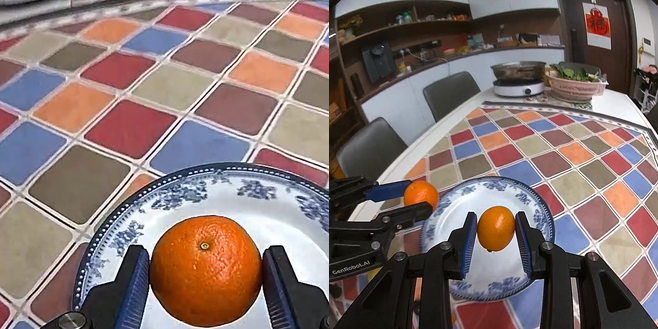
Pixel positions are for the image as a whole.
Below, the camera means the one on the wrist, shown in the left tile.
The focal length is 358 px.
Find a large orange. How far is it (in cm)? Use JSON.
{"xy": [205, 269], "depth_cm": 10.3}
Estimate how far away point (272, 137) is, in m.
0.331
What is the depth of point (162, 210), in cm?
26.2
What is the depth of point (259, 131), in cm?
33.7
